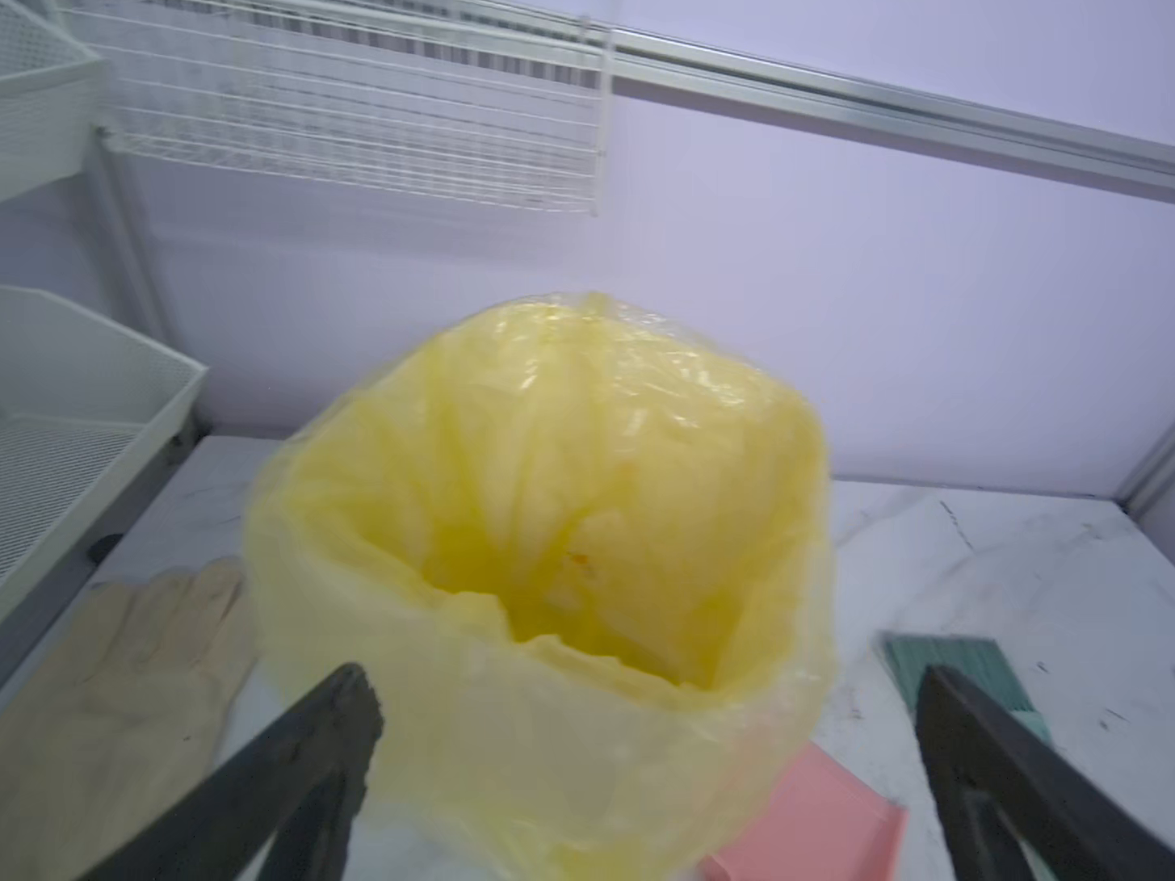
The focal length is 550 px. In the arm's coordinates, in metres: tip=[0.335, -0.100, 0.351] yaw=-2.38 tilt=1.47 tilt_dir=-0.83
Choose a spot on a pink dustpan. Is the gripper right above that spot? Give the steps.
Pink dustpan: at (824, 832)
Where the gripper would land: below the image
Offset right in the image ~ 0.188 m
Offset up in the image ~ 0.112 m
Image right, in the arm's axes = (cos(yaw), sin(yaw)) = (cos(-2.38), sin(-2.38)) = (-0.724, -0.690)
Image up, in the arm's axes = (-sin(yaw), cos(yaw)) = (0.690, -0.724)
Move = offset right * image right + offset up * image up = 0.188 * (-0.724, -0.690) + 0.112 * (0.690, -0.724) = (-0.059, -0.211) m
Goal = tip + move = (0.335, -0.100) + (-0.059, -0.211) = (0.276, -0.311) m
Distance to move = sqrt((-0.059)**2 + (-0.211)**2) = 0.219 m
Lined up (within 0.02 m)? 0.219 >= 0.02, so no
